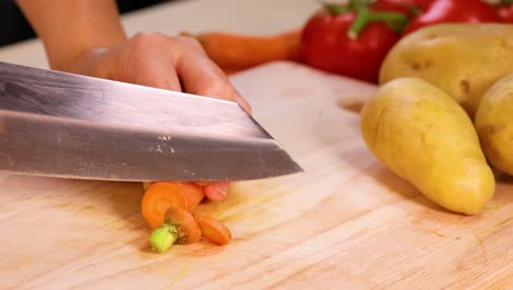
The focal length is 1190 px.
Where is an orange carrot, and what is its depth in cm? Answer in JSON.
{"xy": [249, 48], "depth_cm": 114.0}
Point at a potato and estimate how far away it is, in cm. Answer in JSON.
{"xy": [429, 144], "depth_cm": 81.0}
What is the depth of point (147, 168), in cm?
77.1
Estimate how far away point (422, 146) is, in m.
0.812
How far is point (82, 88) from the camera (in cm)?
77.2
